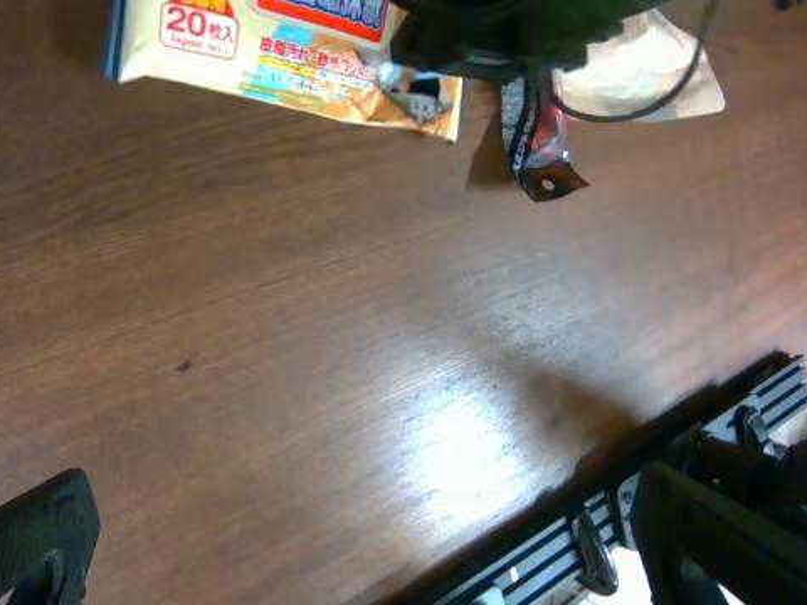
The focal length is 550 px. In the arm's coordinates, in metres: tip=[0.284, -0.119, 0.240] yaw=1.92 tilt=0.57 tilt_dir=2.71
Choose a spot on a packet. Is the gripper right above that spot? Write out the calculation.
Packet: pixel (210, 44)
Spot straight below the gripper: (189, 334)
Offset right in the image ~ 0.008 m
Offset up in the image ~ 0.158 m
Image right, in the arm's axes = (cos(yaw), sin(yaw)) = (cos(1.92), sin(1.92)) = (-0.342, 0.940)
Image up, in the arm's axes = (-sin(yaw), cos(yaw)) = (-0.940, -0.342)
Move = offset right * image right + offset up * image up = 0.008 * (-0.342, 0.940) + 0.158 * (-0.940, -0.342) = (-0.151, -0.047) m
New position = tip + move = (0.284, -0.119) + (-0.151, -0.047) = (0.133, -0.166) m
Length of the move = sqrt((-0.151)**2 + (-0.047)**2) = 0.158 m
Lined up (within 0.02 m)? 0.158 >= 0.02, so no
